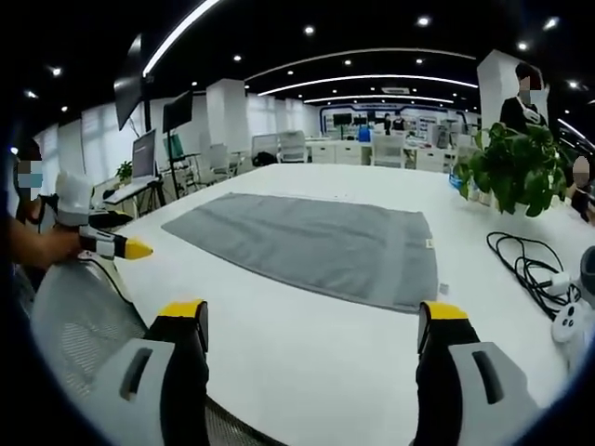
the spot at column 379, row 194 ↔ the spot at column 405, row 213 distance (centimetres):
16.0
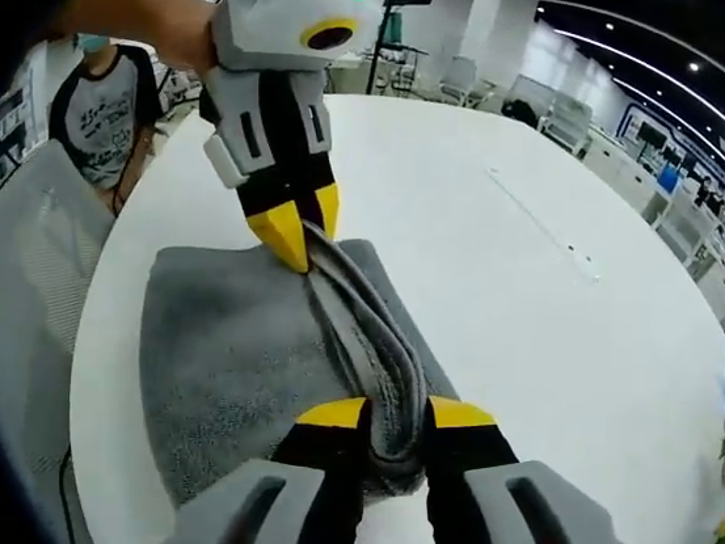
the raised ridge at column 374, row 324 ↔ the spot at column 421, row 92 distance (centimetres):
310.9
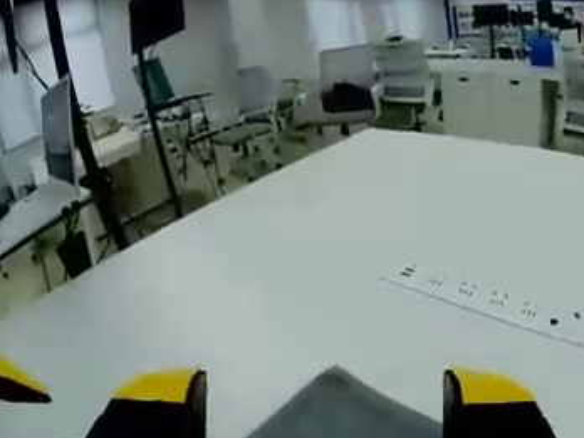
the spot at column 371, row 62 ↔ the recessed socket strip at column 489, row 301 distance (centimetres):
257.8
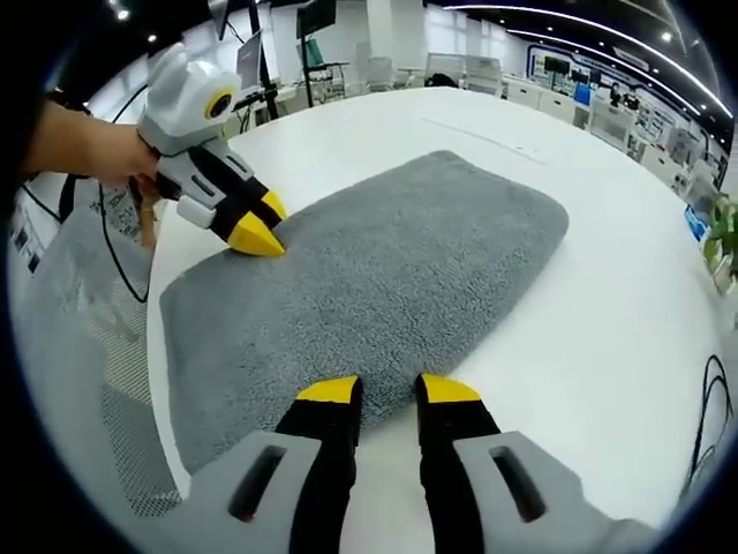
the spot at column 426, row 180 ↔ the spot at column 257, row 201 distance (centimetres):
16.7
